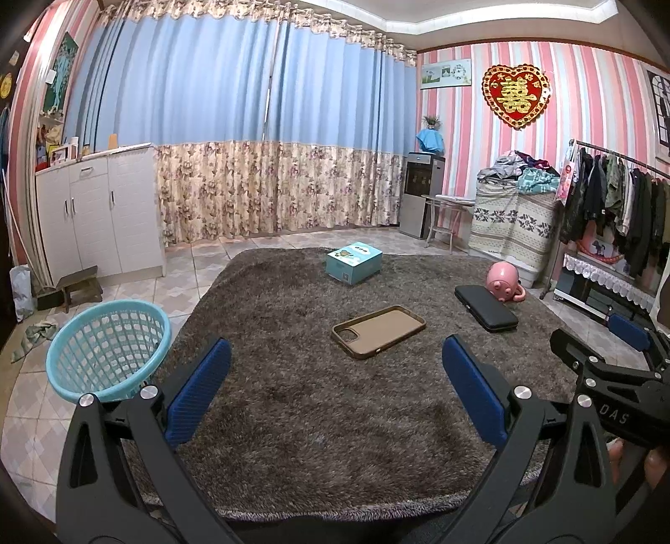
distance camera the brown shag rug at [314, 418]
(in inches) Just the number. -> 9.2
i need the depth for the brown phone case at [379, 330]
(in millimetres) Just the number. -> 386
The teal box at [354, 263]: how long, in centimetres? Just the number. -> 12.8
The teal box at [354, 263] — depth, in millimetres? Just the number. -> 509
